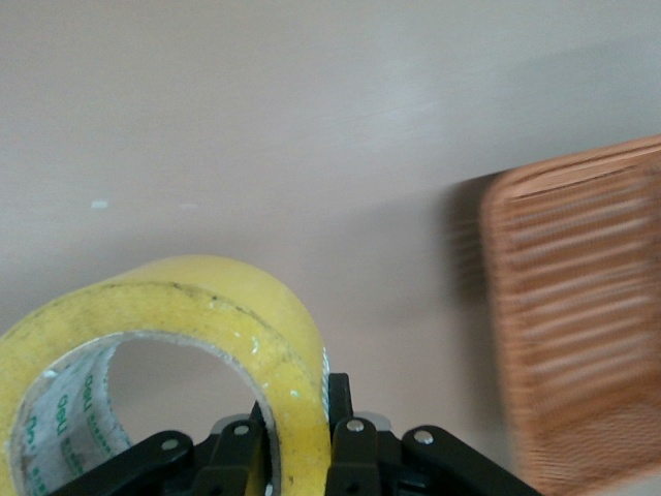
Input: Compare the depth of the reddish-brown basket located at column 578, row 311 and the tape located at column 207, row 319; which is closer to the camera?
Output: The tape, it seems.
